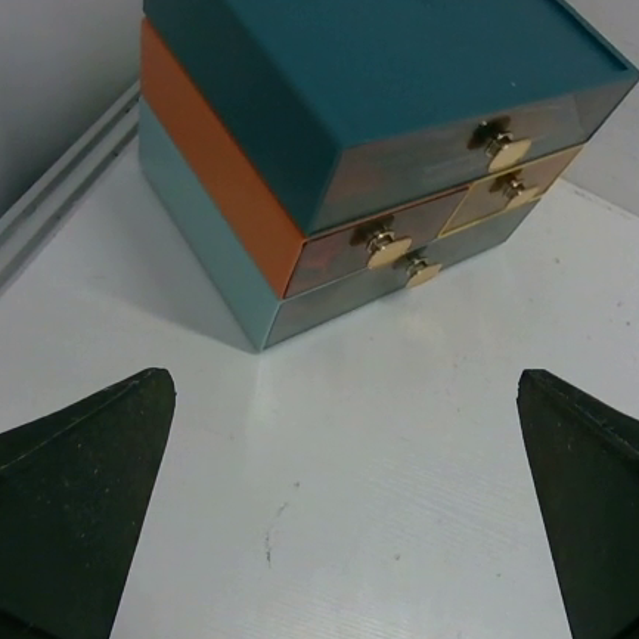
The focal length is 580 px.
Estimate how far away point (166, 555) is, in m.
0.386
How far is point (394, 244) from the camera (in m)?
0.427
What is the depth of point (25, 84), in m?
0.537
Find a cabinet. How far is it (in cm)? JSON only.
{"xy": [363, 59], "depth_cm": 35.3}
